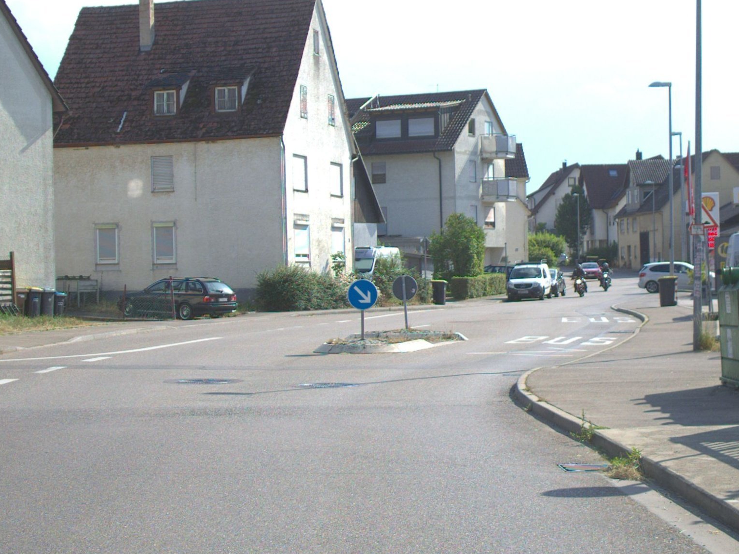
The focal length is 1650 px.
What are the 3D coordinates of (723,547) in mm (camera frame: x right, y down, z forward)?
(1906, 1444, 8947)

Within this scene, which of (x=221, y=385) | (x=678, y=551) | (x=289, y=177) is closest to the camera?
(x=678, y=551)

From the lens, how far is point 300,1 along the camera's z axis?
221ft

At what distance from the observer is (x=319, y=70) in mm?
65733

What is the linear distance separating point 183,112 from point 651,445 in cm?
5327

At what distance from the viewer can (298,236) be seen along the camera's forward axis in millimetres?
62890

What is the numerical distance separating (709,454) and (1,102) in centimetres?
4021

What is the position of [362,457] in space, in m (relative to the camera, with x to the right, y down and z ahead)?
(-0.05, 1.39, 12.76)

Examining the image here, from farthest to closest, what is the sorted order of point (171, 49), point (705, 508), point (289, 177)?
1. point (171, 49)
2. point (289, 177)
3. point (705, 508)

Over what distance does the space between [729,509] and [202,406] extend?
9112mm

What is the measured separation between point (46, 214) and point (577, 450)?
39.3 meters

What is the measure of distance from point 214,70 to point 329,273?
401 inches

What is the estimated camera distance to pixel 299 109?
63.1m

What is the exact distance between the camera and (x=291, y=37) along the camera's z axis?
66.1 metres

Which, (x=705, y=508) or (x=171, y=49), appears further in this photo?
(x=171, y=49)

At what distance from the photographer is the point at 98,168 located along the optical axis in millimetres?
65025

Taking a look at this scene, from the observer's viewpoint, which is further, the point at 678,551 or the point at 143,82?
the point at 143,82

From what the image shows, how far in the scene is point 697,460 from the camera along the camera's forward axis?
11678mm

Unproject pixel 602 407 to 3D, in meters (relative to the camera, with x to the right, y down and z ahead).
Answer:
(2.29, 1.27, 16.36)

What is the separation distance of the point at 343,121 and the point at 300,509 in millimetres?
59492

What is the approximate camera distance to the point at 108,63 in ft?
221

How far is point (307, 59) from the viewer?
64894 millimetres
